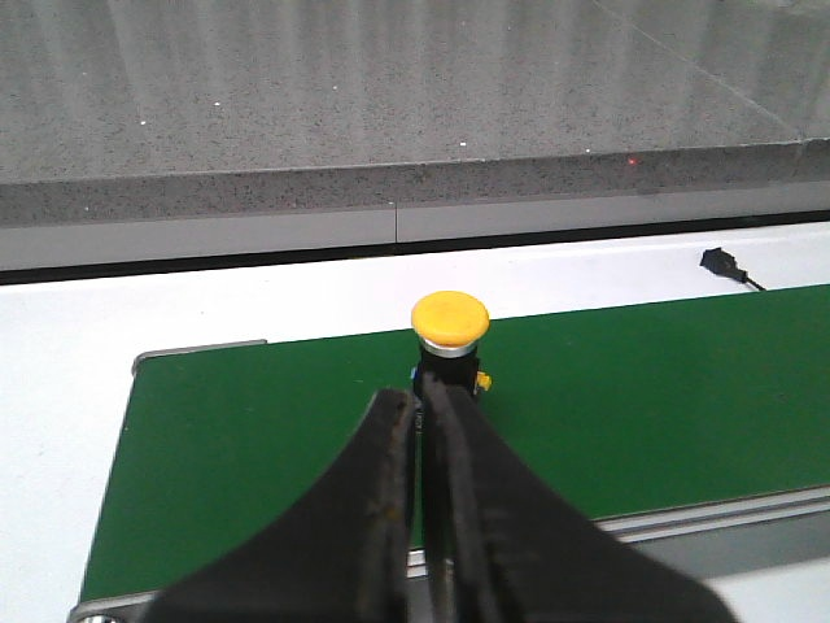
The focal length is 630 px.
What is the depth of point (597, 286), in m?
0.563
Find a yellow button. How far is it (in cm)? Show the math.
Location: (450, 318)
Edge pixels: (411, 319), (488, 319)
Size in pixels = 488 - 411 = 77 px
Physical size ≈ 3.6 cm
Distance from the camera = focal length * physical size / size in pixels = 630 * 3.6 / 77 = 29.5 cm
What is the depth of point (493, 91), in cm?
67.9
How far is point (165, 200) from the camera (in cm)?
53.4
